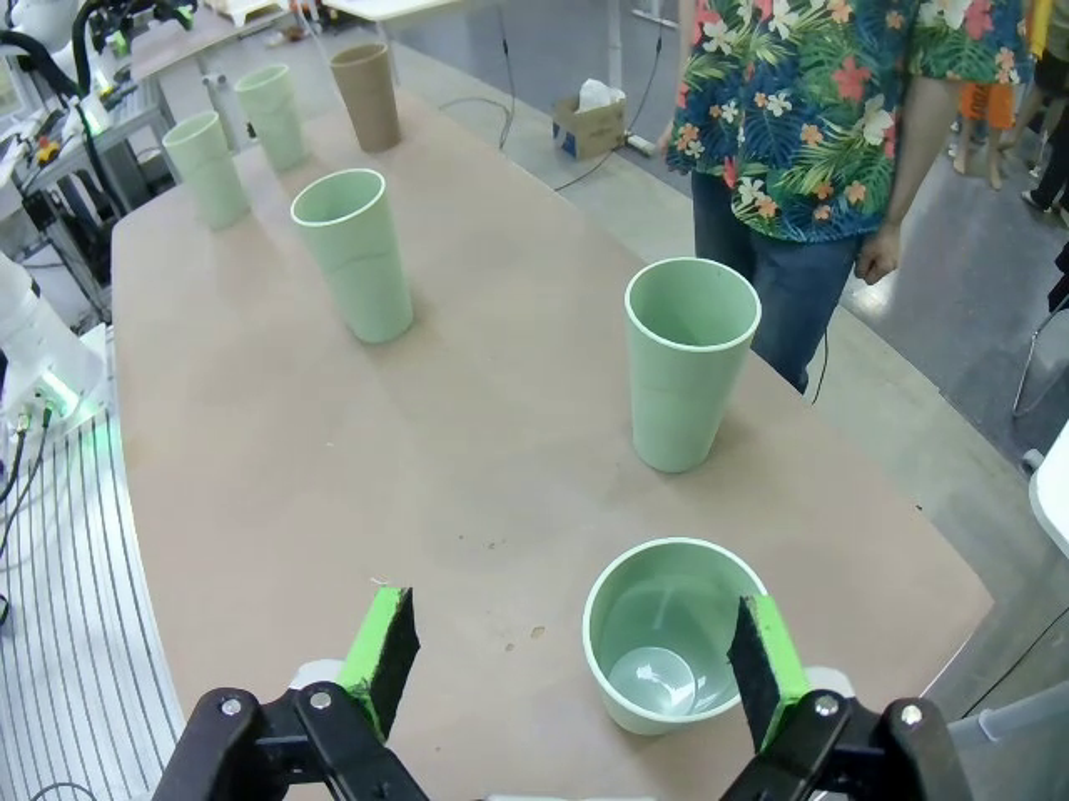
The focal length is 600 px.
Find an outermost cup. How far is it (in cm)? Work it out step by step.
Position in the image: (692, 307)
Edges: (630, 365), (742, 365)
Apparent size = 742 − 630 = 112 px
Physical size ≈ 7.5 cm
Depth = focal length × physical size / apparent size = 600 × 7.5 / 112 = 40.2 cm
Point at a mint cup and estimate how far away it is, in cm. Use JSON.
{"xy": [351, 221], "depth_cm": 47.5}
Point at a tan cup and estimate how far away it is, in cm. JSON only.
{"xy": [361, 67], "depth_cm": 72.4}
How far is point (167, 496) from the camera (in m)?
0.517
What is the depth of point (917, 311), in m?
1.788
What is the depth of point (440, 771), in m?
0.368
